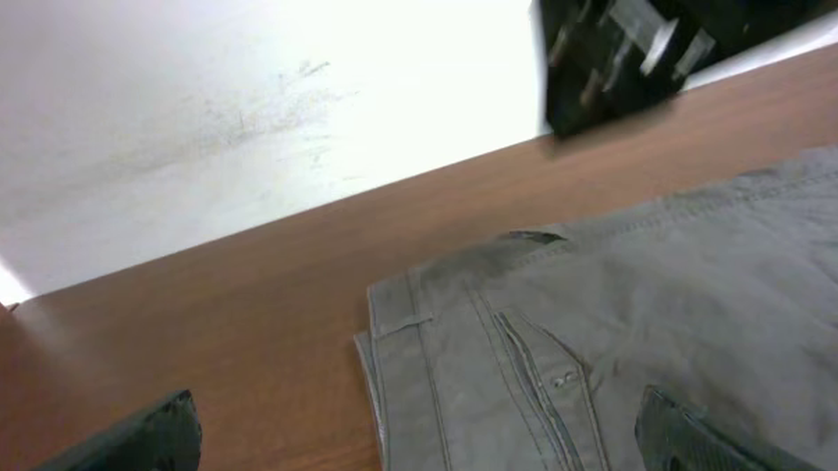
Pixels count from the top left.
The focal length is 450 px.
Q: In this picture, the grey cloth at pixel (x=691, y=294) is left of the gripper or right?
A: Right.
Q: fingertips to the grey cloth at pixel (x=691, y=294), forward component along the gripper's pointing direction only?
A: 20.5 centimeters.
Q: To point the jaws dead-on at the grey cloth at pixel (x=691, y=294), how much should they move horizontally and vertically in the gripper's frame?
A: 19.3 centimeters to the right / 9.6 centimeters down.
